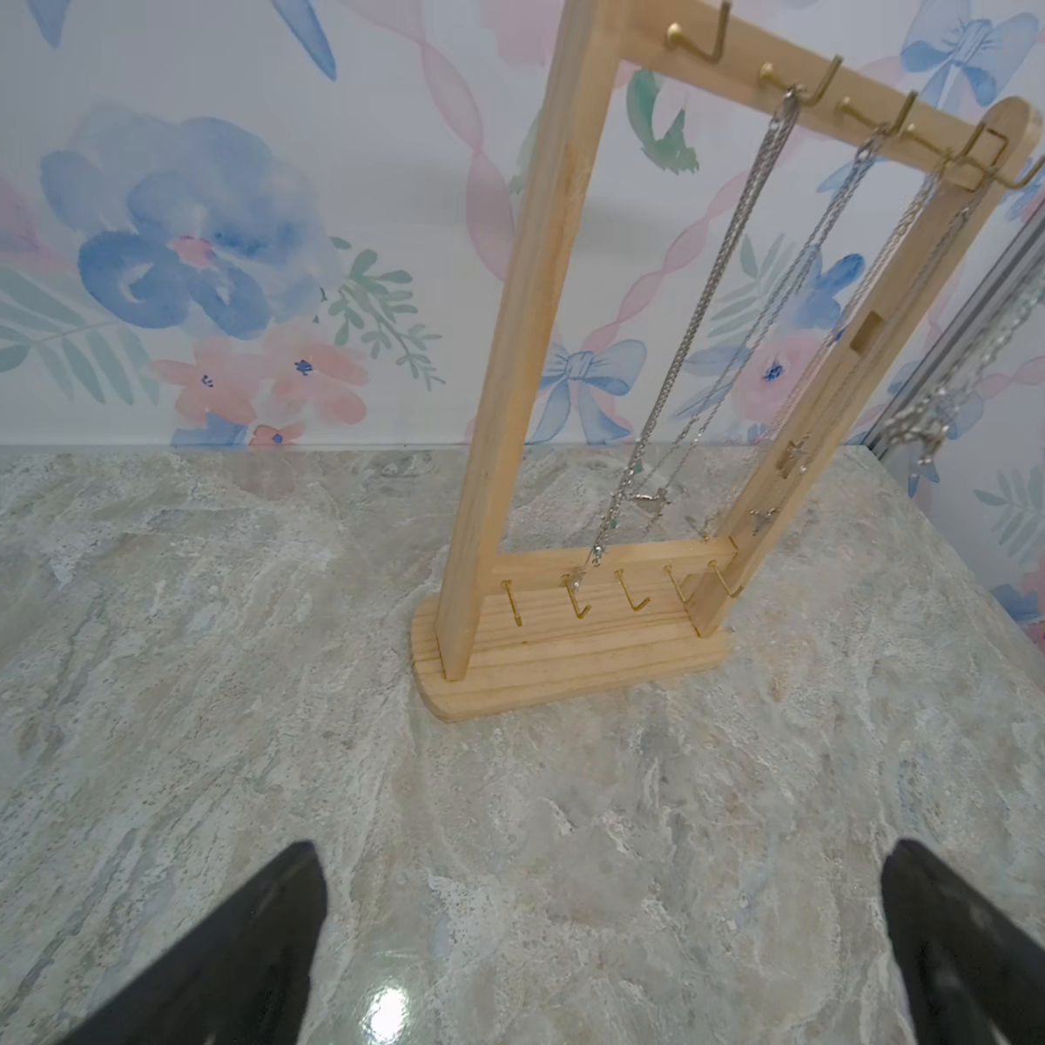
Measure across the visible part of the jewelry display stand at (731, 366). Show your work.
Real span ≈ 36.1 cm
Endpoints: (654, 679), (809, 51)
Span in pixels = √((809 − 654)² + (679 − 51)²) = 647 px
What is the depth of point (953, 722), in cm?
53.5
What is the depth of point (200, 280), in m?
0.39
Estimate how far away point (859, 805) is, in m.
0.44
